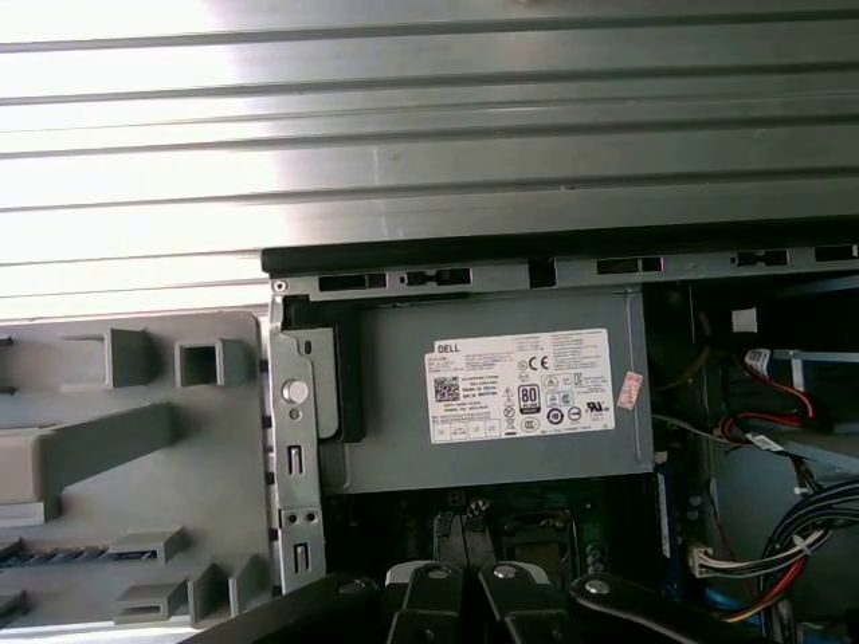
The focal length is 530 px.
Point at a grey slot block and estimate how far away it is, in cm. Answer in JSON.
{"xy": [126, 348], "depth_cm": 34.8}
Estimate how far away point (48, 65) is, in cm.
38.1
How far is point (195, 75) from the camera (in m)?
0.383
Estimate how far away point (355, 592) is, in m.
0.099
